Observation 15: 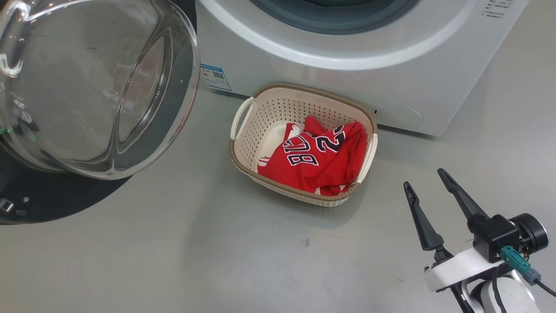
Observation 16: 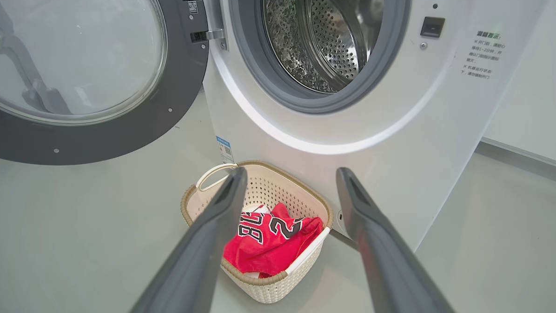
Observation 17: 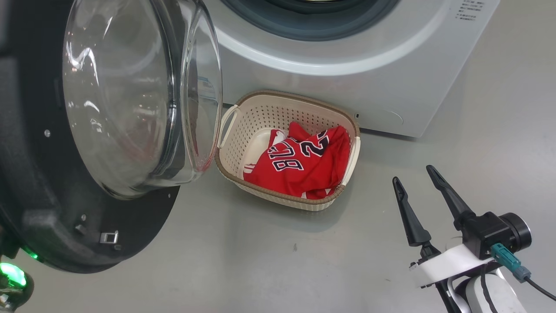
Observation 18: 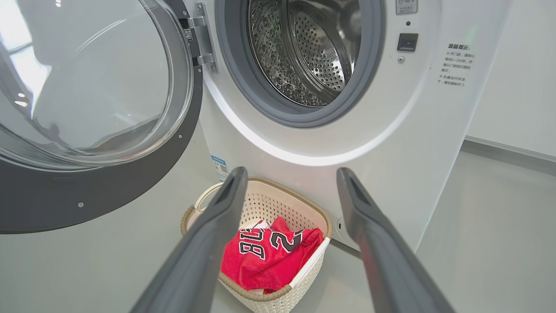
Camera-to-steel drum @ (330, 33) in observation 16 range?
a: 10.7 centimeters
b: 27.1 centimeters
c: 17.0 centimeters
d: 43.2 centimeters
d

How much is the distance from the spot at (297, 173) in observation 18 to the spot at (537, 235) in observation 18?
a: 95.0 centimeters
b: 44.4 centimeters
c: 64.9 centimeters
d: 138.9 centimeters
c

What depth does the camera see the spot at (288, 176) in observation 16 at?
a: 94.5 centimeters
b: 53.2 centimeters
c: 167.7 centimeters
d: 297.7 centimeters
b

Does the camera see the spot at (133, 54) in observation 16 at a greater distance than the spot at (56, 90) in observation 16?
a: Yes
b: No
a

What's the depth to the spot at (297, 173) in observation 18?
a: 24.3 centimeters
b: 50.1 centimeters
b

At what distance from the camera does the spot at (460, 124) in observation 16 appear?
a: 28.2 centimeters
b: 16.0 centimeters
a

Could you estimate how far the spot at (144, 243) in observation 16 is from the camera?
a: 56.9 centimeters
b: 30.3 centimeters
a

